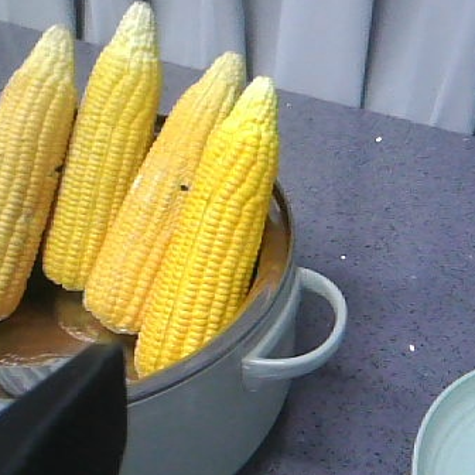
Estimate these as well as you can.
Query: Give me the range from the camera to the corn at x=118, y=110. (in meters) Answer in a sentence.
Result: From the viewpoint of this photo, the corn at x=118, y=110 is 0.421 m away.
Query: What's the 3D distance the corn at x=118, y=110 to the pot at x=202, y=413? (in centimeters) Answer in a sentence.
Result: The real-world distance between the corn at x=118, y=110 and the pot at x=202, y=413 is approximately 19.1 cm.
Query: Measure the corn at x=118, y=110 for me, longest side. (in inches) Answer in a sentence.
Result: In the real world, the longest dimension of the corn at x=118, y=110 is about 7.1 in.
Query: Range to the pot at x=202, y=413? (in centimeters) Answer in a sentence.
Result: The pot at x=202, y=413 is at a depth of 33.8 cm.
